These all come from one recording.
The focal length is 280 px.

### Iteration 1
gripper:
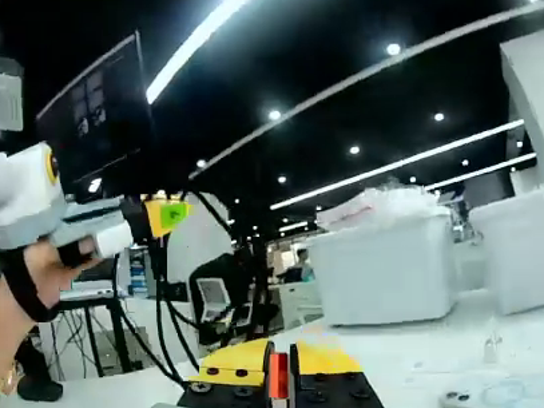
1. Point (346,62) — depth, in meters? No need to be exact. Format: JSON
{"result_m": 2.7}
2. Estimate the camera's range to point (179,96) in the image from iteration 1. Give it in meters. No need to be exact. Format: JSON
{"result_m": 3.1}
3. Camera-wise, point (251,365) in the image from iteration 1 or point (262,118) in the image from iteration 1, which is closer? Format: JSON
{"result": "point (251,365) in the image from iteration 1"}

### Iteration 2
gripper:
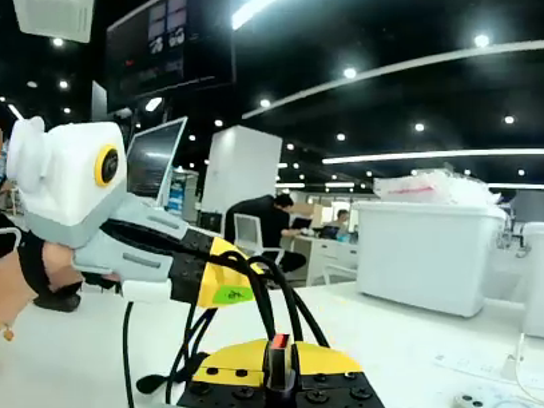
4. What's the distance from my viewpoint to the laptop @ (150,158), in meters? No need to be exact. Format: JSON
{"result_m": 0.8}

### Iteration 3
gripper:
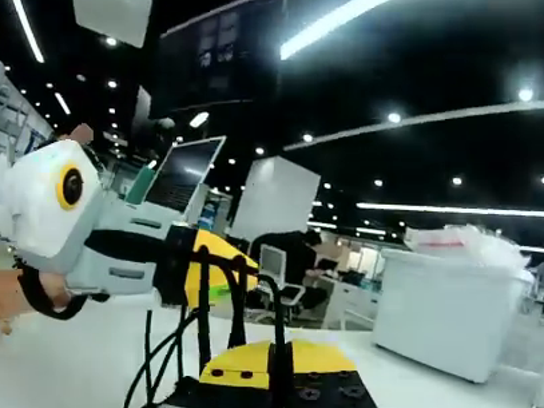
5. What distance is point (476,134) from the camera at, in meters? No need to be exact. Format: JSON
{"result_m": 2.8}
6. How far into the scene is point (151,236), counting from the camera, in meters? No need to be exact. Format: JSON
{"result_m": 0.2}

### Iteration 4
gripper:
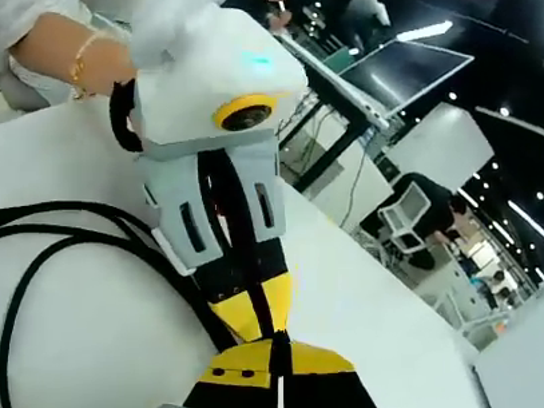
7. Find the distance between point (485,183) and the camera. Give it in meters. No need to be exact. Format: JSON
{"result_m": 4.8}
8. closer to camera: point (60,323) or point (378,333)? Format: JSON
{"result": "point (60,323)"}
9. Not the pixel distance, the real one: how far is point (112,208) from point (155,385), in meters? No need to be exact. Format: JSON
{"result_m": 0.1}
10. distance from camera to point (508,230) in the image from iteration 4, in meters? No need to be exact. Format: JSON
{"result_m": 4.5}
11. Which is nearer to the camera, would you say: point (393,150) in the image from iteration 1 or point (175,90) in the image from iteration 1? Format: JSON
{"result": "point (175,90) in the image from iteration 1"}
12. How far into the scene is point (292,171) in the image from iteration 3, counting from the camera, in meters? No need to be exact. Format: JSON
{"result_m": 5.6}
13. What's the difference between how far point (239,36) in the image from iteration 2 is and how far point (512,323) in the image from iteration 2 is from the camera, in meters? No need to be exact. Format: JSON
{"result_m": 2.5}
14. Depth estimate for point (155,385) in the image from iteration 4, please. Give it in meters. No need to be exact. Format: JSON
{"result_m": 0.1}
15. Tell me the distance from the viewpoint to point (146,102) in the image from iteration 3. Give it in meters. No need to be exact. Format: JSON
{"result_m": 1.5}
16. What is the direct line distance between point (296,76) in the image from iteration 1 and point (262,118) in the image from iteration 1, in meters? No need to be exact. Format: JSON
{"result_m": 0.9}
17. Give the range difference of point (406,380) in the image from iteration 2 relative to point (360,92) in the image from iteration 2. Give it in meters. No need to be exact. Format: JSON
{"result_m": -3.4}
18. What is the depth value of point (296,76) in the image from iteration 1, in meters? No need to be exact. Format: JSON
{"result_m": 3.0}
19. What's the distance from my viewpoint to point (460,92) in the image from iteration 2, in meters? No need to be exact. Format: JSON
{"result_m": 3.0}
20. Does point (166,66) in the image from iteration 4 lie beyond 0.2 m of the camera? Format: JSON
{"result": false}
